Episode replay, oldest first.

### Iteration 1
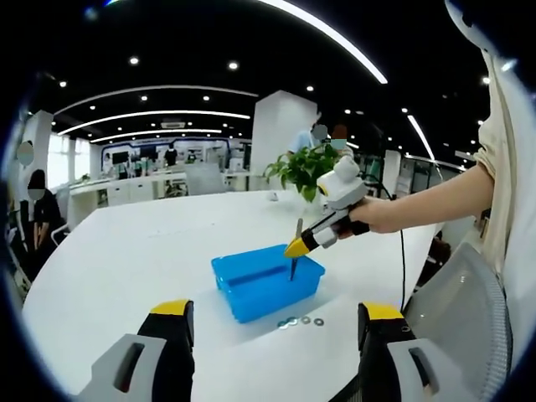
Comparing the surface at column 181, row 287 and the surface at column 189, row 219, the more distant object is the surface at column 189, row 219.
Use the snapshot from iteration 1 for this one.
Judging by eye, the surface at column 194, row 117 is 4.017 m from the camera.

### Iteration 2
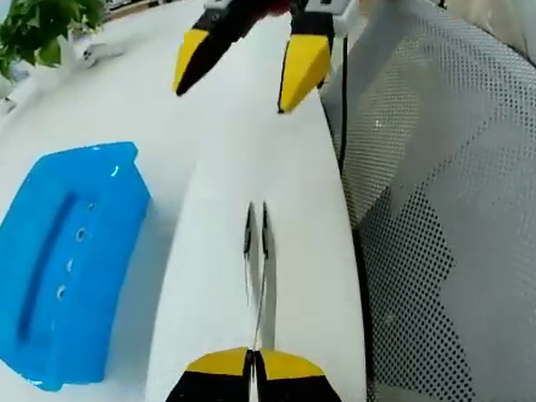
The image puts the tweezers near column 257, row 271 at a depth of 0.160 m.
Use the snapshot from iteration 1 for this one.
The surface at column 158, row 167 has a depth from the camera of 3.901 m.
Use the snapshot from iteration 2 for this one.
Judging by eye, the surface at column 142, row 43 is 0.519 m from the camera.
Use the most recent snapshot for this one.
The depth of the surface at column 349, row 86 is 0.264 m.
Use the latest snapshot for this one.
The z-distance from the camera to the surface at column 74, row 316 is 0.098 m.
